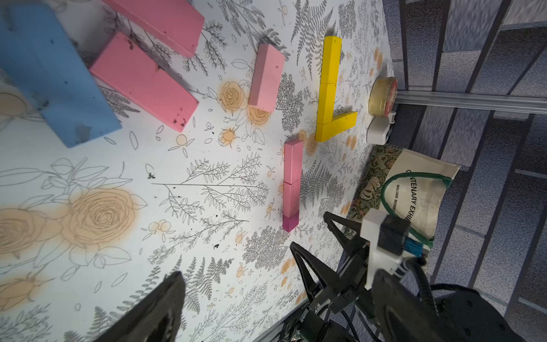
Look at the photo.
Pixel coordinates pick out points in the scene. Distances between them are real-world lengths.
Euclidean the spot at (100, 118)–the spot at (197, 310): 0.229 metres
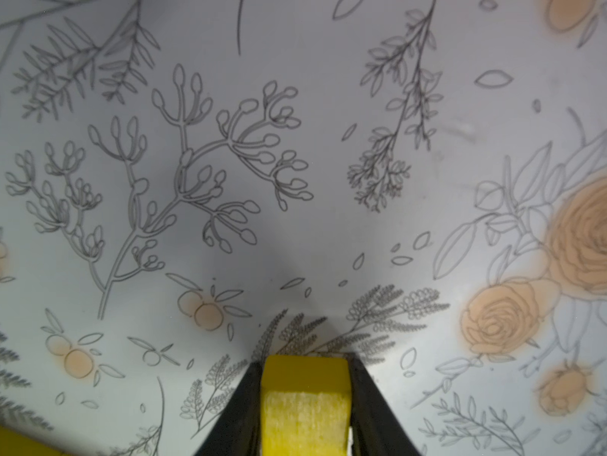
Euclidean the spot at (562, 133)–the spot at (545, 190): 0.016 metres
